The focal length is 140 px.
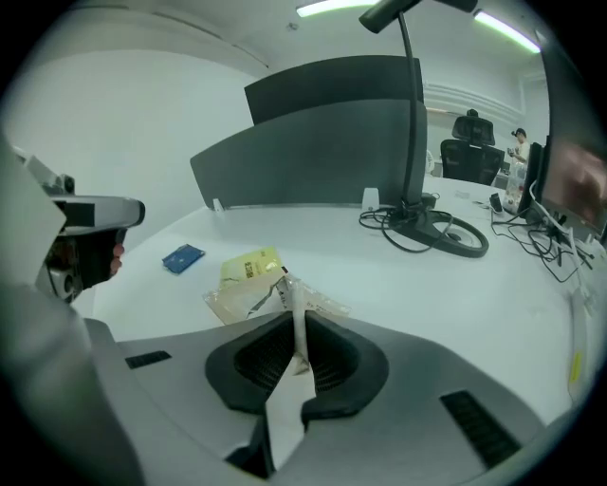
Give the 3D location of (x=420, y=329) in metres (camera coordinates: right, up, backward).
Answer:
(0.121, -0.091, -0.105)

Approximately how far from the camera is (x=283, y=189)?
1.347ft

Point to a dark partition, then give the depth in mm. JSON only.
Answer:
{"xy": [313, 153], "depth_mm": 320}

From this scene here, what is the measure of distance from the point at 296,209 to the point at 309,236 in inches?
6.61

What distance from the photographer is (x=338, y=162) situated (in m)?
0.312

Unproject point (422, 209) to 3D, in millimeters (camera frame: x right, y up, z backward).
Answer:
(255, 64, -243)

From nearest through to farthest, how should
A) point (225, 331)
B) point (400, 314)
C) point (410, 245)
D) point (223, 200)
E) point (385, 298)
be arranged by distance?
1. point (225, 331)
2. point (400, 314)
3. point (385, 298)
4. point (410, 245)
5. point (223, 200)

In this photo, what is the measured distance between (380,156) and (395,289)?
279 millimetres

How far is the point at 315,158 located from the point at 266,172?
15.3cm

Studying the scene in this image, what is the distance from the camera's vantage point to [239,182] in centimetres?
45.4

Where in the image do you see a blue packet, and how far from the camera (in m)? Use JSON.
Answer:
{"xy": [182, 257], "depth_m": 0.271}

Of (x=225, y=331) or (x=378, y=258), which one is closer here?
(x=225, y=331)

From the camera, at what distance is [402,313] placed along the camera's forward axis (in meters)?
0.126

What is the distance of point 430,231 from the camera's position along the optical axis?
0.662ft

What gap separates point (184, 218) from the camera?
621 mm

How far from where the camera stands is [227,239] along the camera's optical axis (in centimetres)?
32.8

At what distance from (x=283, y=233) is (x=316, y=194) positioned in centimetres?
15.5

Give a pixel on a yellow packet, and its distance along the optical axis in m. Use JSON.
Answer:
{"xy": [248, 267], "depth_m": 0.216}

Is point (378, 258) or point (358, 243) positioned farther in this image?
point (358, 243)

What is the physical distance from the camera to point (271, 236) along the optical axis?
0.306m

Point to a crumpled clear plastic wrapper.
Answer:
(238,303)
